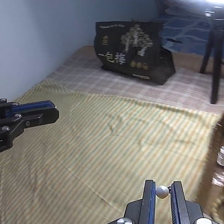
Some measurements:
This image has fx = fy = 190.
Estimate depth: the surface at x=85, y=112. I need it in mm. Estimated at 435 mm.
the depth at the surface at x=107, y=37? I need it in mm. Depth: 516 mm.
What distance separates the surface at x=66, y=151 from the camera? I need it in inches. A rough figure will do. It's 14 in away.
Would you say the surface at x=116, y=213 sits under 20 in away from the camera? yes
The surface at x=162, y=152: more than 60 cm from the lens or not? no
